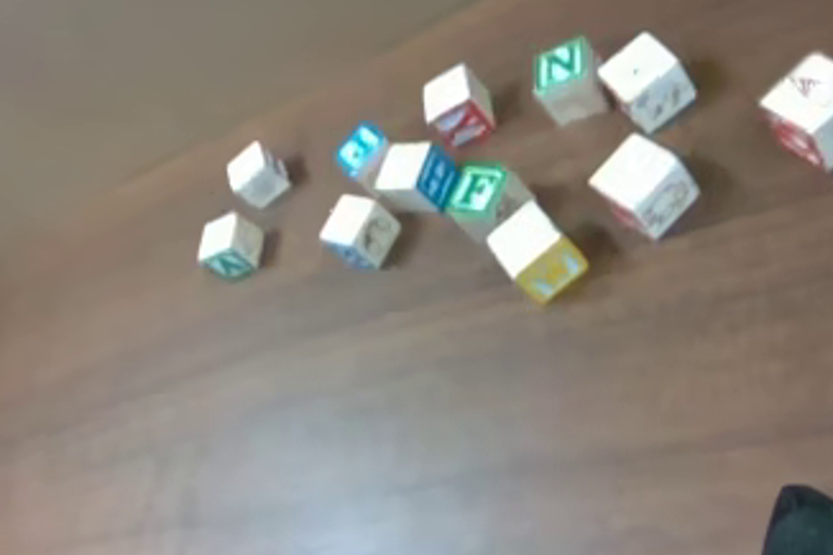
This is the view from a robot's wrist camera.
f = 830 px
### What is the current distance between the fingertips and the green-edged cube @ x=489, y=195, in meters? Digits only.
0.331

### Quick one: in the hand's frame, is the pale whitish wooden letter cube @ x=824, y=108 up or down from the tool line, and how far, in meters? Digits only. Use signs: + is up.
-0.024

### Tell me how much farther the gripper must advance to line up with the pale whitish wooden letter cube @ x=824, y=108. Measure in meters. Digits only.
0.246

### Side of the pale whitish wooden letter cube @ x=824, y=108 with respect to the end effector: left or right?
right

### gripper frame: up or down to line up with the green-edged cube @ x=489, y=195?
down

